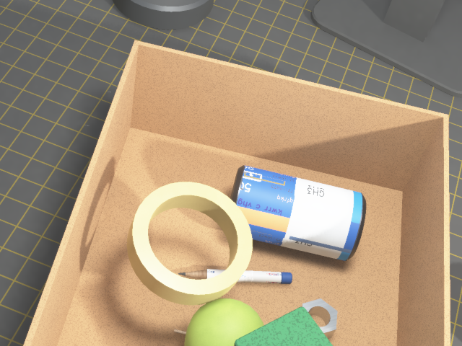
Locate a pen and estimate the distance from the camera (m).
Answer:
(247,276), 0.736 m

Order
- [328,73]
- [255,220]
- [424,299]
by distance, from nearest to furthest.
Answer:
[424,299] → [255,220] → [328,73]

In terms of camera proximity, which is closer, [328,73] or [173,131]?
[173,131]

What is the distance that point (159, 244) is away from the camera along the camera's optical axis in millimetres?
754

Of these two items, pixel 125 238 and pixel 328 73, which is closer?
pixel 125 238

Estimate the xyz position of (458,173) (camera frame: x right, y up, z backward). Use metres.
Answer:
(0.246, 0.000, -0.875)

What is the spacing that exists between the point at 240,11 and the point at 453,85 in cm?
26.8

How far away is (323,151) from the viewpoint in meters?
0.814

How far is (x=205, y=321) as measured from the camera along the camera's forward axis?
2.099 feet

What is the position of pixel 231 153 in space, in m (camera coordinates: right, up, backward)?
(0.000, 0.020, -0.836)

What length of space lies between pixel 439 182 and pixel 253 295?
19.6 centimetres

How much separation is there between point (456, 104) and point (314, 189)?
11.43 inches

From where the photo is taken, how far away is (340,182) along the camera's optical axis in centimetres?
83.6

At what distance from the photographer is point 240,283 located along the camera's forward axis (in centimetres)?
74.2

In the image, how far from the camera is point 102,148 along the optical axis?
667 millimetres

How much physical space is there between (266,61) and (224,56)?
0.049 metres

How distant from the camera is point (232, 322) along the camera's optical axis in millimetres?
636

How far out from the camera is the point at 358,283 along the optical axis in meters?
0.763
